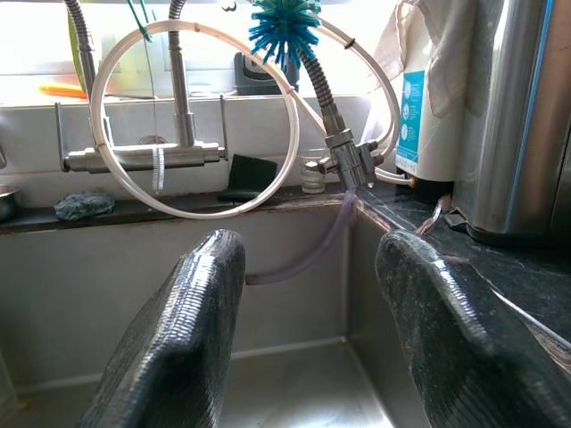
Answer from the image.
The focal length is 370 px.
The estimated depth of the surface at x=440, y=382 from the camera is 2.7in.
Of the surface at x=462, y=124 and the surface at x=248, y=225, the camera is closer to the surface at x=462, y=124.
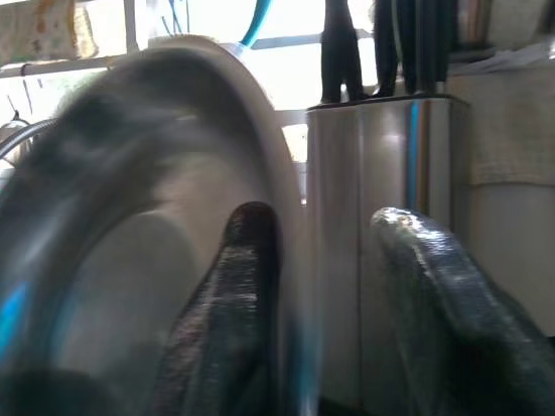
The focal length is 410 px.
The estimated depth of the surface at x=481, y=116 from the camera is 13.5in.
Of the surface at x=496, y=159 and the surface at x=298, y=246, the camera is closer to the surface at x=298, y=246.
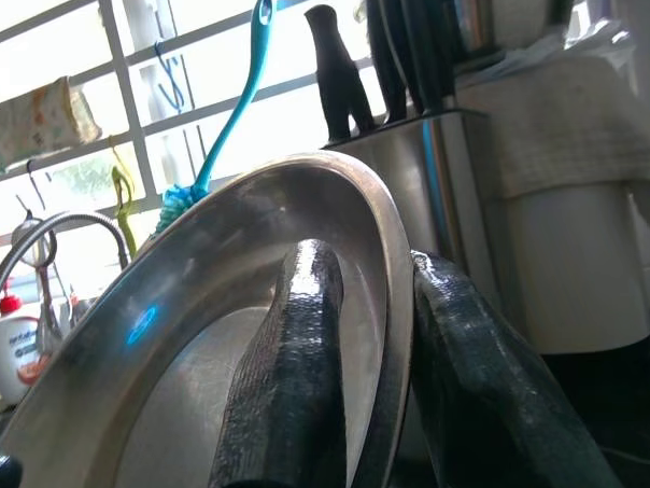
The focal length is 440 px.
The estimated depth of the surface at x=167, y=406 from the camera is 7.6in.
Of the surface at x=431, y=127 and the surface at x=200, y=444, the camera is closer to the surface at x=200, y=444.
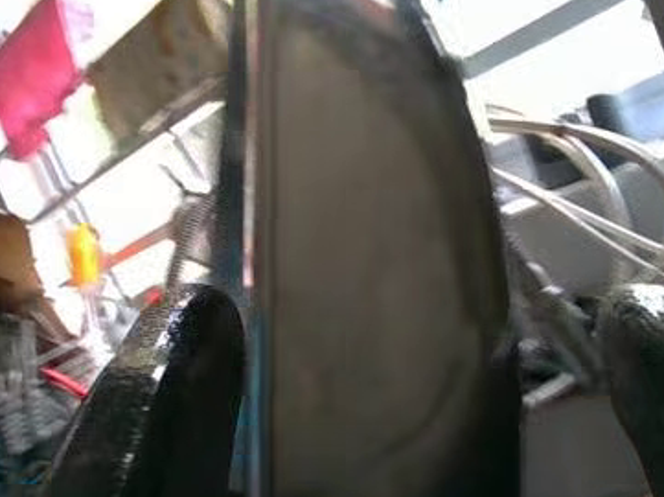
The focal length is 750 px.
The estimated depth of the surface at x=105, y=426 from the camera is 2.6in.
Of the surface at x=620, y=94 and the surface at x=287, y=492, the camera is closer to the surface at x=287, y=492.
